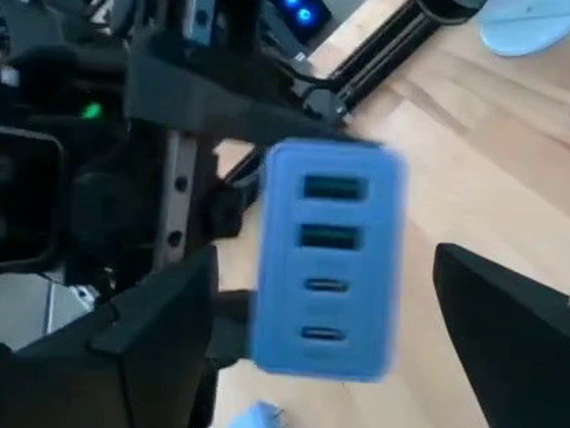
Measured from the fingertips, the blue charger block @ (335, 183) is 3 cm away.
